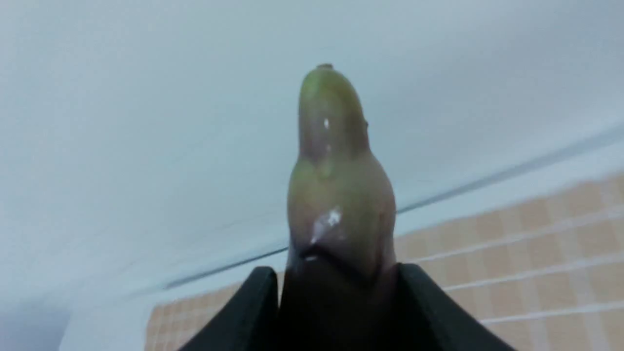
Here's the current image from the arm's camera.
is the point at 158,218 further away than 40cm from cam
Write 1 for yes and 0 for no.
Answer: 1
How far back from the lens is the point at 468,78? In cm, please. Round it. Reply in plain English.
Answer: The depth of the point at 468,78 is 39cm.
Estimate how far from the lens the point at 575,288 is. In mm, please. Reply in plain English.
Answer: The point at 575,288 has a depth from the camera of 363mm.
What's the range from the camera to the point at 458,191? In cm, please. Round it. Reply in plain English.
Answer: From the viewpoint of this photo, the point at 458,191 is 47cm away.
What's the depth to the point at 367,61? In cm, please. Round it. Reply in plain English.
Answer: The point at 367,61 lies at roughly 38cm from the camera.
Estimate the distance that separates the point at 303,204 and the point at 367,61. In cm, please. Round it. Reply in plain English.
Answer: The distance of the point at 303,204 from the point at 367,61 is about 29cm.
